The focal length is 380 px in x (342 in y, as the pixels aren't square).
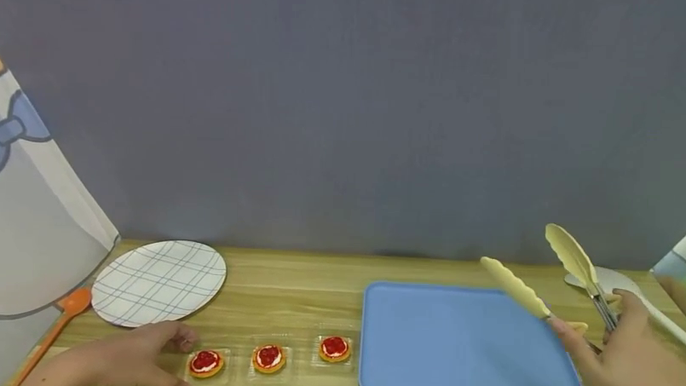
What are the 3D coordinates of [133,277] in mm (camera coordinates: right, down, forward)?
(-342, 155, 637)

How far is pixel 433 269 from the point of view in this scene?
27.26 inches

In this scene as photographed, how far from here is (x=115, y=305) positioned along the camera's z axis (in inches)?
23.10

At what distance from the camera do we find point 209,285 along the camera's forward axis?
62.2 cm

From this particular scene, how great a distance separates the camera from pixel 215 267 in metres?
0.66

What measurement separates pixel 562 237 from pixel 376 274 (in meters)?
0.32

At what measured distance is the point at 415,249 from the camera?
0.75 m

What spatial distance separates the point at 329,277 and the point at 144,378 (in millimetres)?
319

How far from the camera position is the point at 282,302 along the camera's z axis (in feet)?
1.99

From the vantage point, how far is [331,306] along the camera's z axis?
23.56 inches

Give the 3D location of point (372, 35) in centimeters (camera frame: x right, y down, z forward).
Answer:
(6.0, -34.5, 80.2)

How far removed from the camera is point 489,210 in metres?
0.81

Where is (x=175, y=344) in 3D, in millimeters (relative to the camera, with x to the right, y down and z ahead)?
(-227, 228, 513)

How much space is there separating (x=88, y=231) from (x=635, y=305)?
75.8cm

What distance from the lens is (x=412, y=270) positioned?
0.68 meters
